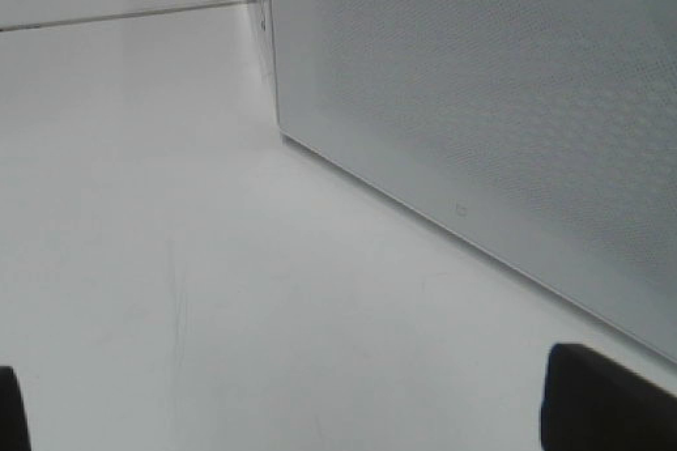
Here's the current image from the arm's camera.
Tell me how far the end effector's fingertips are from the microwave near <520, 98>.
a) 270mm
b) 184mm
a
